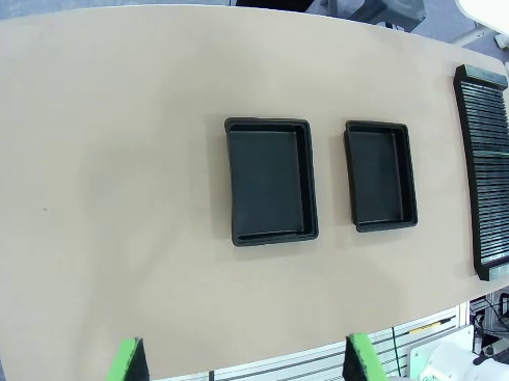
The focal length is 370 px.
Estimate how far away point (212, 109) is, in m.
0.559
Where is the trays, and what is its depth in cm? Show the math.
Location: (271, 181)
Edges: (267, 118), (275, 243)
Apparent span = sqrt((275 - 267)^2 + (243 - 118)^2) = 125 px
Real span ≈ 19.1 cm
Distance = focal length * real span / apparent span = 370 * 19.1 / 125 = 56.5 cm
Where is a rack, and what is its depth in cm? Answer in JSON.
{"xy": [492, 172], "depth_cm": 72.4}
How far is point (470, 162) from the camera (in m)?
0.711
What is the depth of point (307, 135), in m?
0.577
